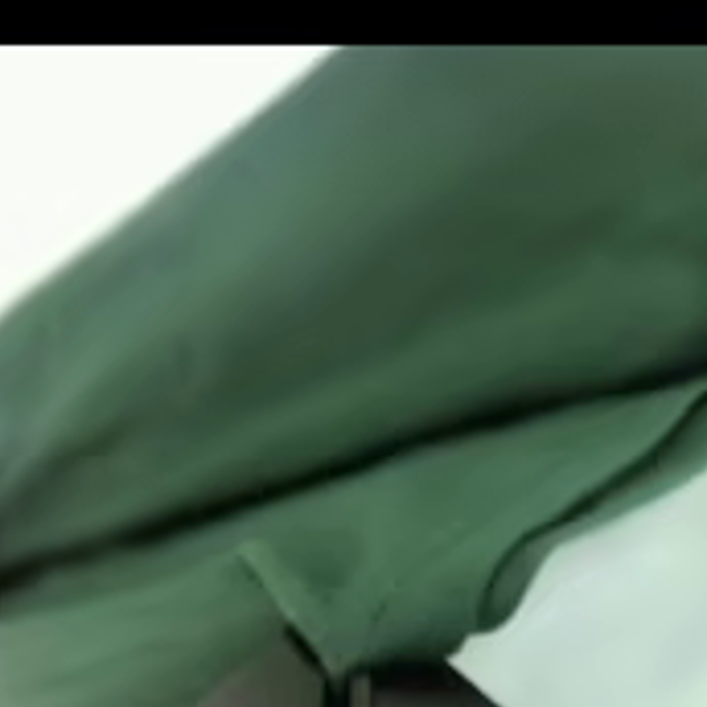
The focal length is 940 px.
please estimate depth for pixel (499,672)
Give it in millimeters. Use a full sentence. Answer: The camera depth at pixel (499,672) is 328 mm.
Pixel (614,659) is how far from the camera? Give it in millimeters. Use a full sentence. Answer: Seen from the camera, pixel (614,659) lies at a depth of 301 mm.
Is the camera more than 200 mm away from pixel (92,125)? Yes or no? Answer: yes
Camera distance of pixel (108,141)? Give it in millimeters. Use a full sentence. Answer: By my estimate, pixel (108,141) is 454 mm from the camera.
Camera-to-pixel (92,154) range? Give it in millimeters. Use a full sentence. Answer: From the viewpoint of this photo, pixel (92,154) is 465 mm away.
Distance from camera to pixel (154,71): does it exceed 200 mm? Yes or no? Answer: yes
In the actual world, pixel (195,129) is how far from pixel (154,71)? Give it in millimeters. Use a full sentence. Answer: Measured in 3D, the distance from pixel (195,129) to pixel (154,71) is 40 mm.
